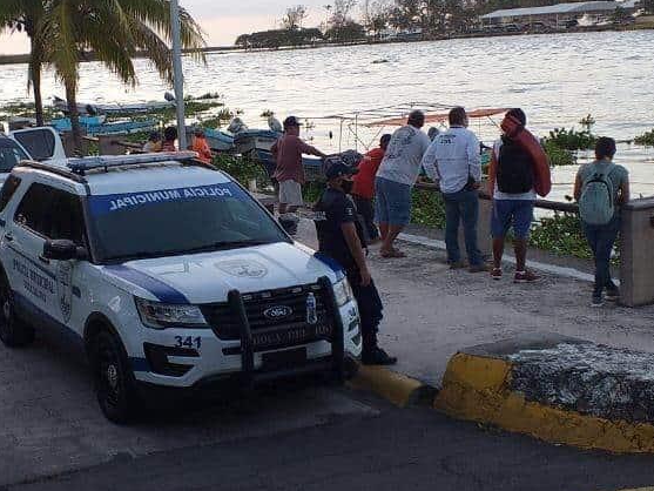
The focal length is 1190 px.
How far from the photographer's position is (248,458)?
302 inches

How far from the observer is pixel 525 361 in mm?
8197

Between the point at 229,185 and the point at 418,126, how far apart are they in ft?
16.1

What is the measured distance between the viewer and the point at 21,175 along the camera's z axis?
1080cm

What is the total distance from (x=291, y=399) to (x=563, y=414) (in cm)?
213

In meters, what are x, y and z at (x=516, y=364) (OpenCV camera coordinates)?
(1.27, 0.80, 8.20)

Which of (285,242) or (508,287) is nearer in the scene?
(285,242)

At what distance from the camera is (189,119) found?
6215cm

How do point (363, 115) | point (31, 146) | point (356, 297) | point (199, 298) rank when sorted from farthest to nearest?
point (363, 115) → point (31, 146) → point (356, 297) → point (199, 298)

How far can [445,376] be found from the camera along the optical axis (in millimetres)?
8690

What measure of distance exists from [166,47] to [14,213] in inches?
513

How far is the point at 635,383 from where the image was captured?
7.55 metres

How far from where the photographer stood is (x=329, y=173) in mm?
9430

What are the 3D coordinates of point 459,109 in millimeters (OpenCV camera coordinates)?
(1416, -1462, 12968)

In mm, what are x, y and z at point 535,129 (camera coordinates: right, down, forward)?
(8992, -5023, 52582)

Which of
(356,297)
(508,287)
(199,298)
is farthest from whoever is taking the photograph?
(508,287)

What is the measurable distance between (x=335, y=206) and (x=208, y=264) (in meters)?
1.23

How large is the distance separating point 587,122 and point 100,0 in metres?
27.3

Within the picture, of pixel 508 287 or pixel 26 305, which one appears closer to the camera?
pixel 26 305

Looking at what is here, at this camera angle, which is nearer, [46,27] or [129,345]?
[129,345]

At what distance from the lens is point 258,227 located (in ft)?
30.9

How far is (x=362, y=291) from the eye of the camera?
30.5 ft

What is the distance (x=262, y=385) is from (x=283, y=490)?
109cm
